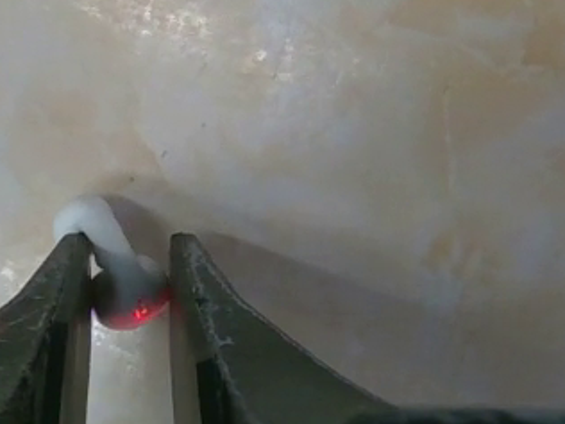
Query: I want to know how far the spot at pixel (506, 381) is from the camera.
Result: 0.149 m
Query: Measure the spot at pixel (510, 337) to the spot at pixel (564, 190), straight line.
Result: 0.028 m
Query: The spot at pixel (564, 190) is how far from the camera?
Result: 0.144 m
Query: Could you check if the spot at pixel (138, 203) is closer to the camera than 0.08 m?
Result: No
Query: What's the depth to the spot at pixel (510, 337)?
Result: 0.148 m
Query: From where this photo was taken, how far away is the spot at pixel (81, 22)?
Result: 0.151 m
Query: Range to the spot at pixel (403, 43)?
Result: 0.144 m
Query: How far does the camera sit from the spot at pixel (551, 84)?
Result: 0.142 m
